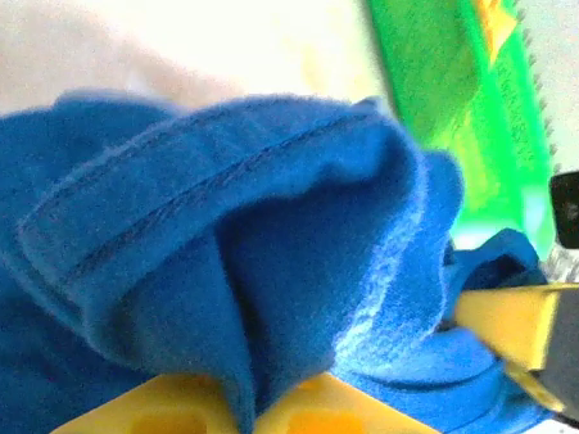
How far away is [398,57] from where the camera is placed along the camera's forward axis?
50.2cm

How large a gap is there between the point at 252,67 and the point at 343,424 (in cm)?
28.2

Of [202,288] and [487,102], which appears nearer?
[202,288]

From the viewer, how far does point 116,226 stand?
63 millimetres

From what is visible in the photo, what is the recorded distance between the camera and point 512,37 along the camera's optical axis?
65.0 cm

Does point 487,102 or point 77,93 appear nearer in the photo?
point 77,93

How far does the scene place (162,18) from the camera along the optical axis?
26.2 centimetres

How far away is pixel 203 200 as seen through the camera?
64 mm

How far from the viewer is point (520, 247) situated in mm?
230

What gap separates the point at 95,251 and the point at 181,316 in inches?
0.56

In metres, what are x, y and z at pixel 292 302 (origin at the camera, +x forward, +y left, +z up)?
(0.069, 0.000, -0.011)

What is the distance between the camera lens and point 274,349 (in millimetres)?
69

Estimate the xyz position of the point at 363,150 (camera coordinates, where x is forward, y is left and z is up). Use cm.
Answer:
(7.1, -1.0, 0.9)

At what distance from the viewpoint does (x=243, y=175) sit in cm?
6.5

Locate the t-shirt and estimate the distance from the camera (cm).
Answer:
[199, 238], 6.9 cm

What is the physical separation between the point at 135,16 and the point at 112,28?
0.02 metres

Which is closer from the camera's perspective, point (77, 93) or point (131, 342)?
point (131, 342)

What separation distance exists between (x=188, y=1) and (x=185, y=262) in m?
0.25
